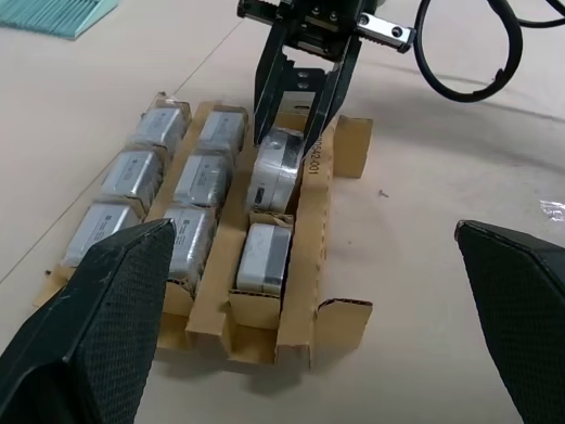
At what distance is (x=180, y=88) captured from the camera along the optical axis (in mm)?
403

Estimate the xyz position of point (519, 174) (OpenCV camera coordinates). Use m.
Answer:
(0.179, -0.029, 0.325)

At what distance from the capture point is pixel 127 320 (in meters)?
0.073

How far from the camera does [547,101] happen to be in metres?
0.385

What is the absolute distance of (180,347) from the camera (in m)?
0.230

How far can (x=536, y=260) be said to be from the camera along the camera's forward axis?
0.242ft

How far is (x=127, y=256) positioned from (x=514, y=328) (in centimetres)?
7.1

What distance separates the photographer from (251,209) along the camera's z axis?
0.248 meters

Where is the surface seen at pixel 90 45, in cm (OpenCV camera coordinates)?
(-21.2, -18.5, 46.5)

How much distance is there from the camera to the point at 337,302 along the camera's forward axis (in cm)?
20.2

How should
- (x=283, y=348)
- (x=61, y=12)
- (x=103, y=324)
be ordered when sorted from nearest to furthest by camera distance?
(x=103, y=324) < (x=283, y=348) < (x=61, y=12)

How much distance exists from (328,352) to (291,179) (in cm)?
9.6

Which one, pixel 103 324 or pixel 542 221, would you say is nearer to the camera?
pixel 103 324

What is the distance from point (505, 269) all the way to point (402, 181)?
243 millimetres

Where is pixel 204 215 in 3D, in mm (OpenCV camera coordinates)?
(-44, 2, 242)

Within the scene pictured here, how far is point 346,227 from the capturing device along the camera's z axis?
0.292 metres

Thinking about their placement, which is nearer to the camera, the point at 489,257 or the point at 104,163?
the point at 489,257

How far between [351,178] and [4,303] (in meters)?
0.243

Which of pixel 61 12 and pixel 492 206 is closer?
pixel 492 206

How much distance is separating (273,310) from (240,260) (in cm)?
3.5

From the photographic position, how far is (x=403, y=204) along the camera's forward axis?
304 mm

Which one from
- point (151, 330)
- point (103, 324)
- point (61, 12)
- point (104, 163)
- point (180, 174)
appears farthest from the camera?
point (61, 12)

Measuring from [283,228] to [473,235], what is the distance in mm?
148
